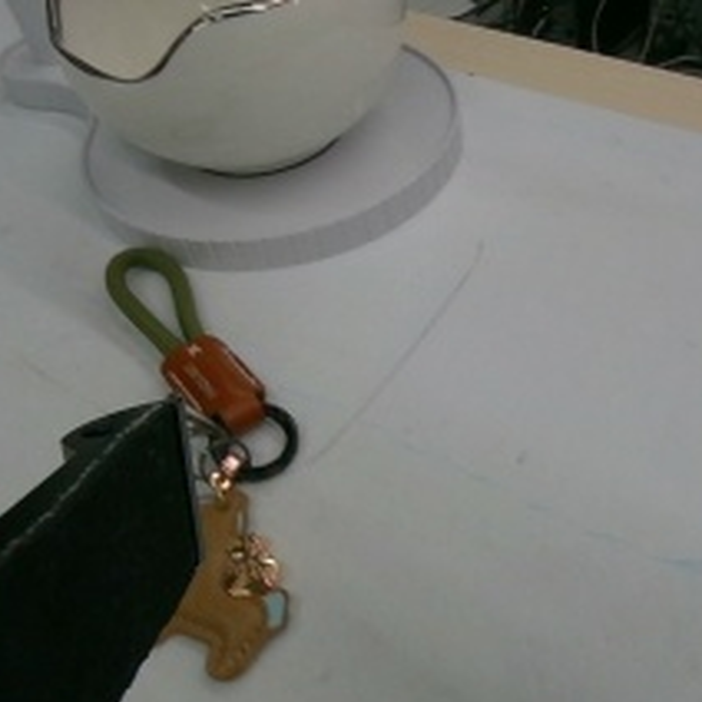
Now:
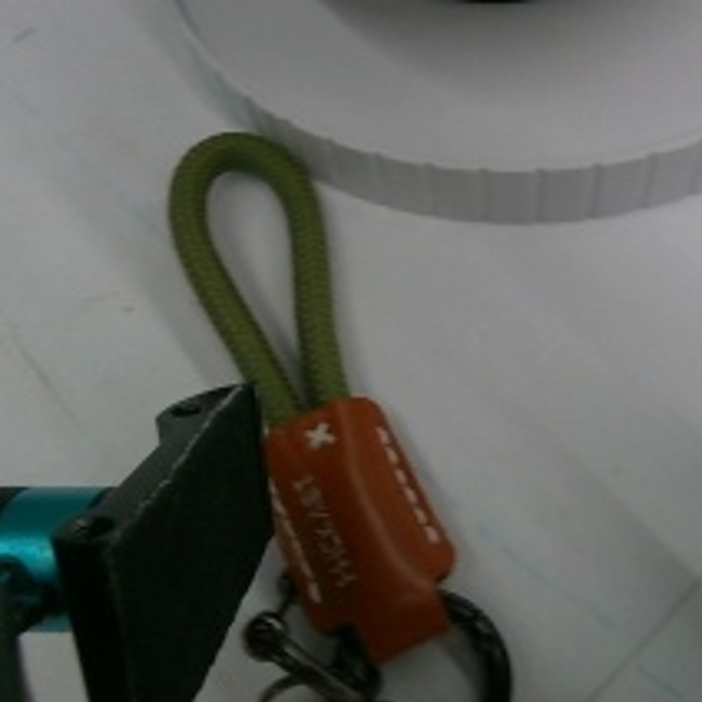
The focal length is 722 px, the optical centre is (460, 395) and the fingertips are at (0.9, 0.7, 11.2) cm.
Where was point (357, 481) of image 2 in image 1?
[215, 364]
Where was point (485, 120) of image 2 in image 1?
[261, 220]
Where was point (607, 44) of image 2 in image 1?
[316, 181]
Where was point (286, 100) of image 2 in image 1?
[161, 227]
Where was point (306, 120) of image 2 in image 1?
[172, 232]
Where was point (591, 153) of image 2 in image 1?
[310, 224]
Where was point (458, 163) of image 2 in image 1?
[250, 239]
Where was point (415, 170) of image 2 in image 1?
[229, 246]
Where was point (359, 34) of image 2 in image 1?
[195, 197]
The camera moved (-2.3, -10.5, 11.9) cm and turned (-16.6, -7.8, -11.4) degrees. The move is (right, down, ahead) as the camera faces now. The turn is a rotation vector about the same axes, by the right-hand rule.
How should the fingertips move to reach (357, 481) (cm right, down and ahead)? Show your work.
Same point in image 1: (215, 364)
Lens distortion: small
Corrected for the turn = (215, 364) rotated by (16.6, 7.8, 11.4) degrees = (341, 111)
Parallax in y = 111 - 481 = -370 px
Pixels from centre = 111 - 395 = -284 px
Depth = (focal length * move down - pixels from centre * move ahead) / parallax = (722 * (-10.5) - (-284) * 11.9) / (-370) = (-7581 - (-3379.6)) / (-370) = -4201.4 / (-370) = 11.4 cm
Right of the camera = (x - centre x) * depth / focal length = (357 - 460) * 11.4 / 722 = -1.6 cm
Down from the camera = (y - centre y) * depth / focal length = (481 - 395) * 11.4 / 722 = 1.4 cm
Offset = (right, down, depth) - fingertips = (-1.6, 1.4, 11.4) - (0.9, 0.7, 11.2) = (-2.5, 0.7, 0.2) cm
Between the fingers? maybe
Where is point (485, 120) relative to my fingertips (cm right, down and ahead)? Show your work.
Same point in image 1: (261, 220)
Lens distortion: small
Corrected for the turn = (261, 220) rotated by (16.6, 7.8, 11.4) degrees = (409, -48)
Parallax in y = -48 - 120 = -168 px
Pixels from centre = -48 - 395 = -443 px
Depth = (focal length * move down - pixels from centre * move ahead) / parallax = (722 * (-10.5) - (-443) * 11.9) / (-168) = (-7581 - (-5271.7)) / (-168) = -2309.3 / (-168) = 13.7 cm
Right of the camera = (x - centre x) * depth / focal length = (485 - 460) * 13.7 / 722 = 0.5 cm
Down from the camera = (y - centre y) * depth / focal length = (120 - 395) * 13.7 / 722 = -5.2 cm
Offset = (right, down, depth) - fingertips = (0.5, -5.2, 13.7) - (0.9, 0.7, 11.2) = (-0.4, -5.9, 2.5) cm
Between the fingers? no
